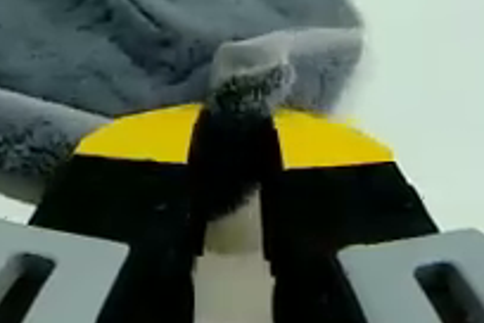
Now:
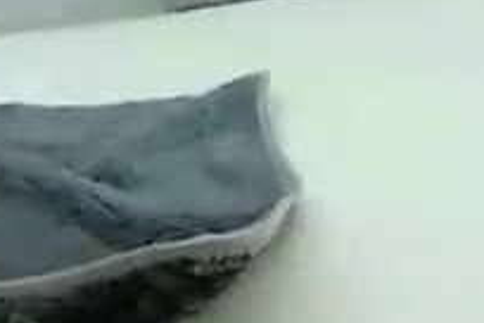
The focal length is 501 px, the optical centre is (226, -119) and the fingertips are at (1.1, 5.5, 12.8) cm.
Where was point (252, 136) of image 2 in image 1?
out of view
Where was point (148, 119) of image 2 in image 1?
out of view
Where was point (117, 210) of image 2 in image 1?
[157, 20]
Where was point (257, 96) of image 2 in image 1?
out of view
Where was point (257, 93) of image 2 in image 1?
out of view
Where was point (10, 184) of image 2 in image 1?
out of view
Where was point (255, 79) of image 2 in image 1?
out of view
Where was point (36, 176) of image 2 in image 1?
out of view
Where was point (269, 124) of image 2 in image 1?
out of view
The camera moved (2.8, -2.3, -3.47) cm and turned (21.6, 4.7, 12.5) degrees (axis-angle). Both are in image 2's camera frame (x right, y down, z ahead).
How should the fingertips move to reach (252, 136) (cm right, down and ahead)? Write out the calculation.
In image 1: out of view, so can't triangulate
Depth by eye ≈ 27.6 cm
Right of the camera ≈ 1.6 cm
Down from the camera ≈ 15.5 cm
Offset = (right, down, depth) - fingertips = (1.6, 15.5, 27.6) - (1.1, 5.5, 12.8) = (0.5, 10.0, 14.8) cm
Would closing now pinch that exact spot? no
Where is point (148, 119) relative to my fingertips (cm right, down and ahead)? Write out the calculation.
In image 1: out of view, so can't triangulate
Depth by eye ≈ 34.2 cm
Right of the camera ≈ -5.8 cm
Down from the camera ≈ 17.8 cm
Offset = (right, down, depth) - fingertips = (-5.8, 17.8, 34.2) - (1.1, 5.5, 12.8) = (-6.9, 12.3, 21.4) cm
Would closing now pinch that exact spot? no
